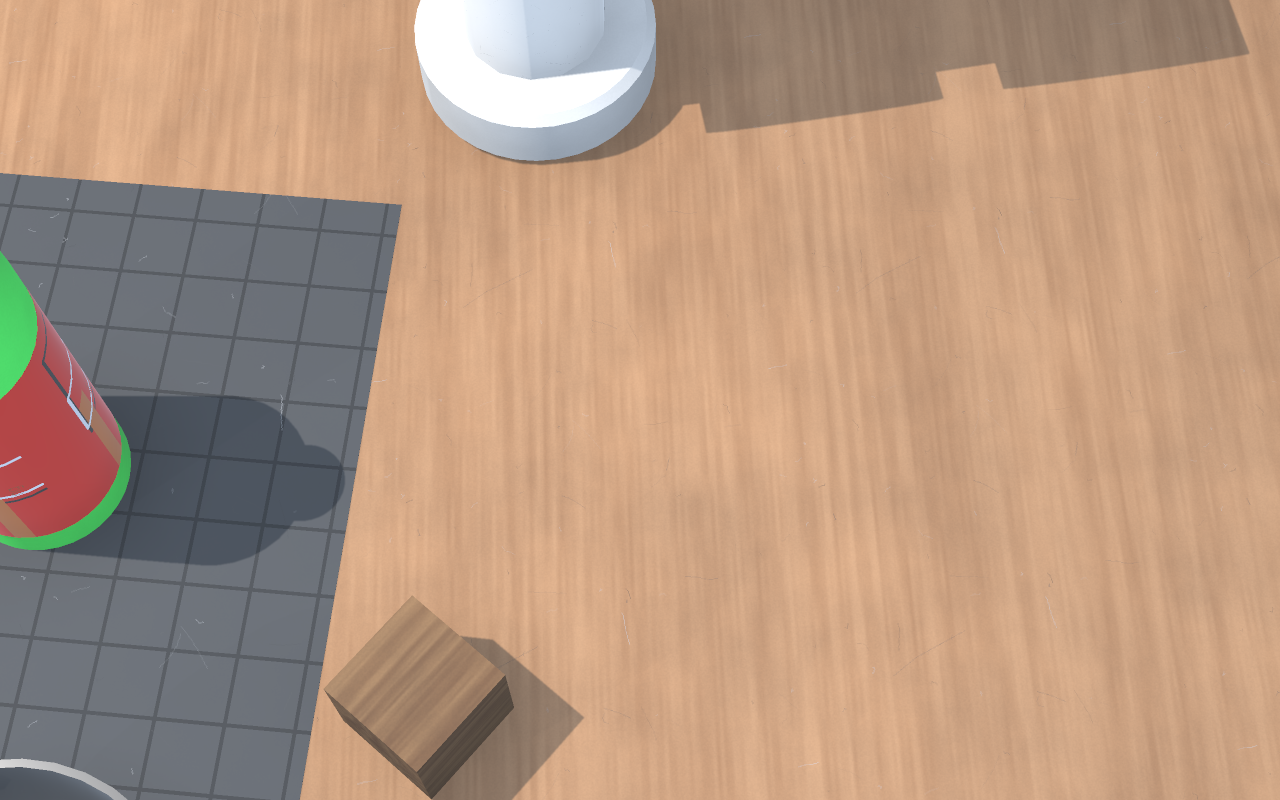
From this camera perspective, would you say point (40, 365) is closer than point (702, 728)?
Yes

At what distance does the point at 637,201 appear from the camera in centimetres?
80.5

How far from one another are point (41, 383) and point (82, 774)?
5.57 inches

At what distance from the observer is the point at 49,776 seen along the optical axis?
0.65 meters

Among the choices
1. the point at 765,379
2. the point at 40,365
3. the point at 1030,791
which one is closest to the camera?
the point at 40,365

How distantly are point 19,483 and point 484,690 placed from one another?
0.19 m

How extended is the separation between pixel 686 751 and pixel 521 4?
0.31 meters

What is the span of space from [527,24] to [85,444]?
25.0 centimetres

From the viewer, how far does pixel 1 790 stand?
2.162ft

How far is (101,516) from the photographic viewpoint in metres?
0.74

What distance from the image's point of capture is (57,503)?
70.6 cm

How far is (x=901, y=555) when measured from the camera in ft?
2.41

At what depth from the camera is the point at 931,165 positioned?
811 mm

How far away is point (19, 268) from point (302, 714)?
24.5 centimetres

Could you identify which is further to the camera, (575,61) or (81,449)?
(575,61)

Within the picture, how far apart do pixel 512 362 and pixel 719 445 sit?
97 millimetres

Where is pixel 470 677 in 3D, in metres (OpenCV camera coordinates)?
(-0.063, 0.103, 0.666)

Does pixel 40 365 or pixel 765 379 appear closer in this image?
pixel 40 365

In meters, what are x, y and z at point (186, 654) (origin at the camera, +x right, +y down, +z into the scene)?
(-0.182, 0.102, 0.719)

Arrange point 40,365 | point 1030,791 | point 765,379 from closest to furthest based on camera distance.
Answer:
point 40,365
point 1030,791
point 765,379

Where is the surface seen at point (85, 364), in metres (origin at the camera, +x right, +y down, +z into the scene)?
(-0.239, -0.015, 0.773)

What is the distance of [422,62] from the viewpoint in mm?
798

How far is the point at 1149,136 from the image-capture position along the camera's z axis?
817 millimetres
